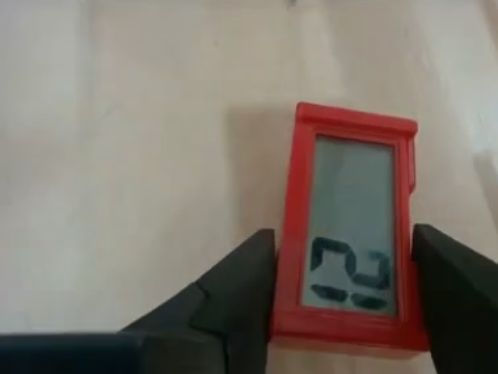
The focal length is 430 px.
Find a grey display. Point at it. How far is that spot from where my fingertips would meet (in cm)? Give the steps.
Where the fingertips would meet: at (347, 248), depth ≈ 11.0 cm
Grey display: at (350, 253), depth ≈ 10.0 cm
Forward = object depth - fingertip depth = 10.0 - 11.0 = -1.0 cm
Right of the fingertips ≈ 0.0 cm
Down from the fingertips ≈ 0.0 cm
Total distance = sqrt(forward^2 + right^2 + down^2) = sqrt((-1.0)^2 + 0.0^2 + 0.0^2) = 1.0 cm
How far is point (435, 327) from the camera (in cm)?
8.9
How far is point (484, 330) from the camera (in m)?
0.070
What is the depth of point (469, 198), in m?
0.156
